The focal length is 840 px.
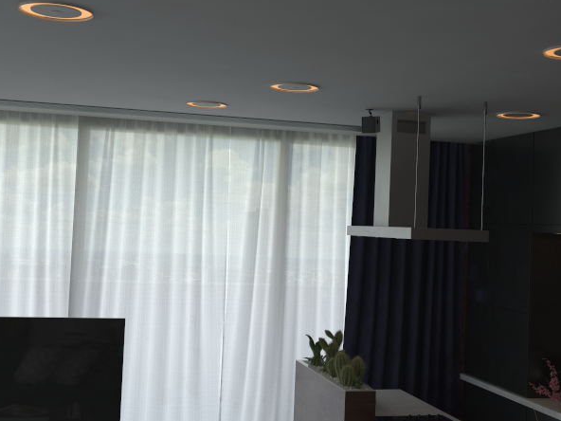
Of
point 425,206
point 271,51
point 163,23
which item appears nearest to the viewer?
point 163,23

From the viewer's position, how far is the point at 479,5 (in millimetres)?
2589

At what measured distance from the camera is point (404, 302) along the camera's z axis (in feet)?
21.1

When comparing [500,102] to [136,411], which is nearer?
[500,102]

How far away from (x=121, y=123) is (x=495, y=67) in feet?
10.5

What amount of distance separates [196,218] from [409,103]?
6.81 feet

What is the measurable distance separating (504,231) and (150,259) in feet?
8.37

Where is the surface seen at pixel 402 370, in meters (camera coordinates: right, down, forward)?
(0.94, 1.23, 6.51)

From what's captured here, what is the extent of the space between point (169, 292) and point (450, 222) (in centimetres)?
225

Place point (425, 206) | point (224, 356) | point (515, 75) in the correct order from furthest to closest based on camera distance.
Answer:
point (224, 356), point (425, 206), point (515, 75)

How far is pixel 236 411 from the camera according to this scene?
20.2 ft

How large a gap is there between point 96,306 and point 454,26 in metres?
3.81

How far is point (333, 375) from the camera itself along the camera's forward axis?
4970 mm

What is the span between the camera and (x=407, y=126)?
5225mm

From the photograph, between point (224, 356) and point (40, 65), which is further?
point (224, 356)

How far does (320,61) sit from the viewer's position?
357cm

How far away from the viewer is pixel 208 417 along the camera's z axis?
6.16 meters

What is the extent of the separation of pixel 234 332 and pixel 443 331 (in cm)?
166

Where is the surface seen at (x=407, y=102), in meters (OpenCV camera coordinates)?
(0.71, -0.60, 4.63)

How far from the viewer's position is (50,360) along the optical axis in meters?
4.60

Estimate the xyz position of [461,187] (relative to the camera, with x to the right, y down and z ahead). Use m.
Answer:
(1.43, -0.18, 6.59)

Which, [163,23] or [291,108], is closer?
[163,23]

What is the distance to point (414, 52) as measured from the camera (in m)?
3.32
